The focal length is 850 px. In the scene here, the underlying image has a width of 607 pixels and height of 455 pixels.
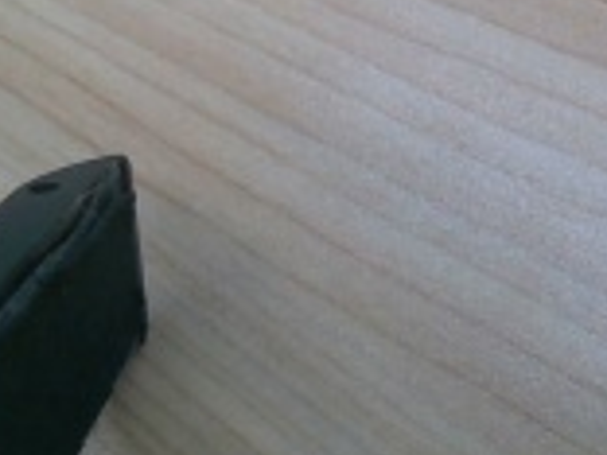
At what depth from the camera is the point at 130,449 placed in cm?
10.0

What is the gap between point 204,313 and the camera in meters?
0.10

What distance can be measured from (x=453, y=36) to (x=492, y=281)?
0.119 feet

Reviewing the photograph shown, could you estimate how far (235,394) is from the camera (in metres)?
0.10

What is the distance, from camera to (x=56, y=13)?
0.12 m

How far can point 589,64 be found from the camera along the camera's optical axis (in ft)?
0.37

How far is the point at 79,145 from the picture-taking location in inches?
4.54

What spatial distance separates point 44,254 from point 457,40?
6.7 cm

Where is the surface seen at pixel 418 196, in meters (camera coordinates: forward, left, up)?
(0.108, -0.015, 0.004)

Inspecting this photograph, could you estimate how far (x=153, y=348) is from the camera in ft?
0.34

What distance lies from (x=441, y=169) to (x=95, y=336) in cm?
4.9

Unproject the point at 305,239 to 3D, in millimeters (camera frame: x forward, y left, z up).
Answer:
(107, -1, -1)

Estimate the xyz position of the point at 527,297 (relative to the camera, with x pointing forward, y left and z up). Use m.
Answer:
(0.101, -0.027, -0.008)

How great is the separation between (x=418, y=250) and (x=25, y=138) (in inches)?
2.14

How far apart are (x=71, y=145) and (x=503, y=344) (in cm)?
6.1

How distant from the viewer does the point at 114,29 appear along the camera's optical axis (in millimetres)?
122

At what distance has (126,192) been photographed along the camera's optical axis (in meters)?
0.09

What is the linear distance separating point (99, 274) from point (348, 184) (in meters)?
0.04
